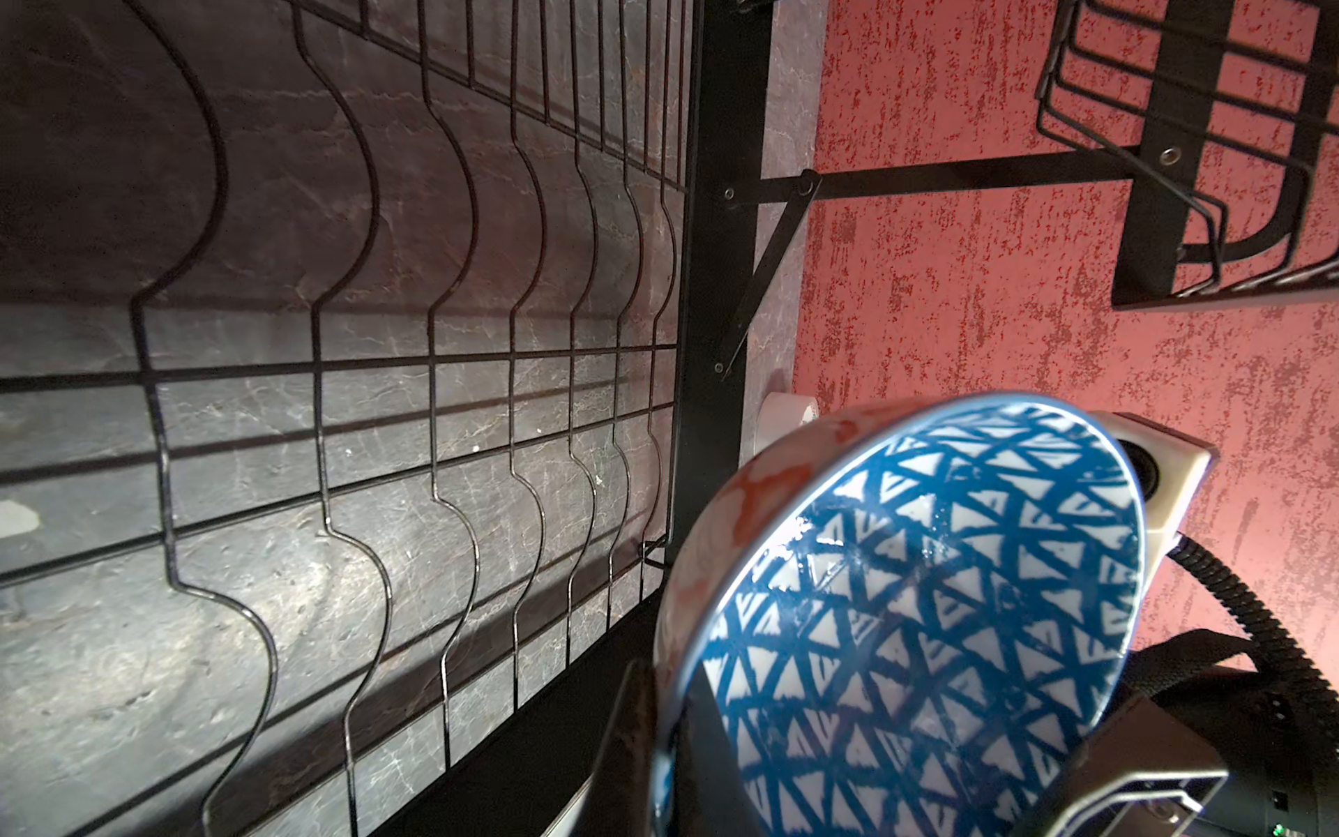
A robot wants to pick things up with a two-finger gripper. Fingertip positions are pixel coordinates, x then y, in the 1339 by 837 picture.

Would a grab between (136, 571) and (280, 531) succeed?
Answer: No

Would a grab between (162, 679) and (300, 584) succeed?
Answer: Yes

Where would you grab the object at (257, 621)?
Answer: [[179, 657], [289, 589]]

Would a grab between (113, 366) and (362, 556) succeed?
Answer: No

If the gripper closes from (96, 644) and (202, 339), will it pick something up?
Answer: Yes

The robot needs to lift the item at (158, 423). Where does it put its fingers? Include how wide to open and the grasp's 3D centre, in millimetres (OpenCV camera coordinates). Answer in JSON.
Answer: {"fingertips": [[84, 522], [402, 466]], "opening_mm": 78, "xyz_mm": [-121, 21, 147]}

